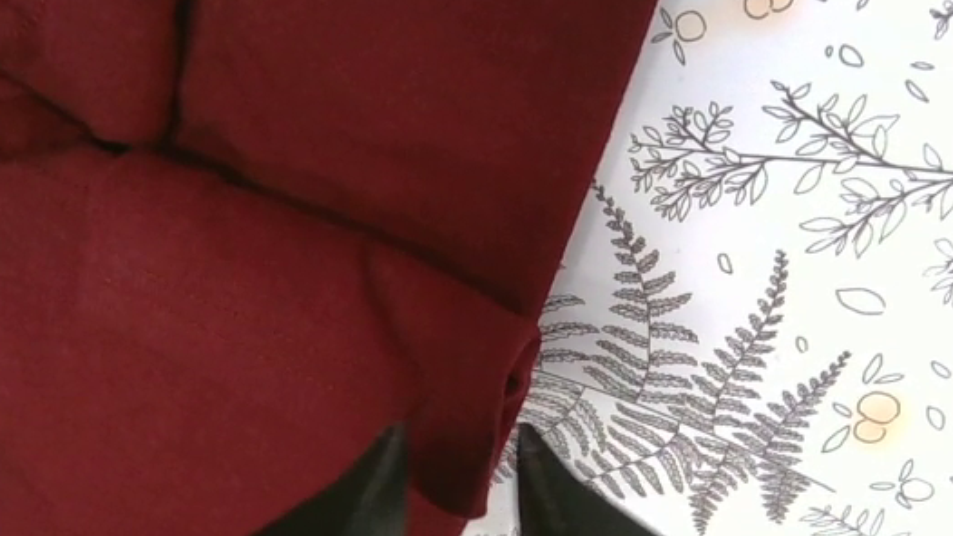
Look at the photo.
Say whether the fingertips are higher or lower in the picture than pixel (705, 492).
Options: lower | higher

higher

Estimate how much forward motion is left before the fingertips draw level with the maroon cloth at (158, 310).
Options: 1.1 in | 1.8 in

1.1 in

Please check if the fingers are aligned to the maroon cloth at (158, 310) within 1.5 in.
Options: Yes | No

No

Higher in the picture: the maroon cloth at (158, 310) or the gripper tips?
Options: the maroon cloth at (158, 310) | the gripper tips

the maroon cloth at (158, 310)

